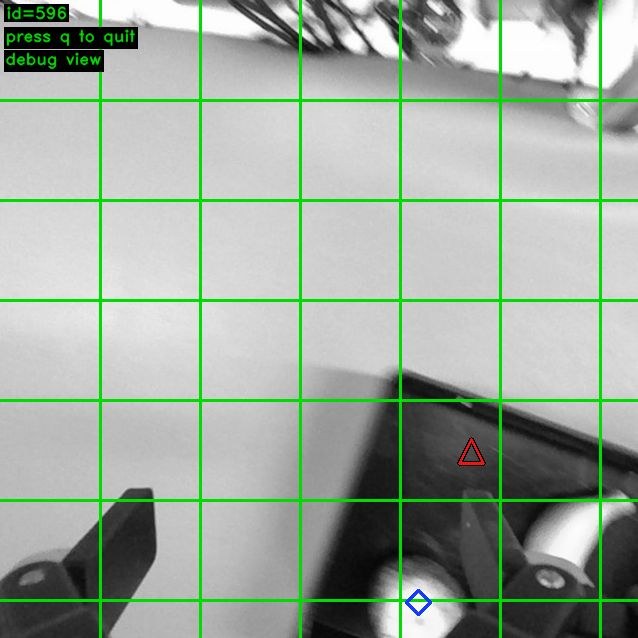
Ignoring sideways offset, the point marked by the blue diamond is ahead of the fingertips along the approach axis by 8 inches.
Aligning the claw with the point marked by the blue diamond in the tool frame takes 3 inches to the right and 7 inches down.
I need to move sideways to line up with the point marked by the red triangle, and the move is 5 inches to the right.
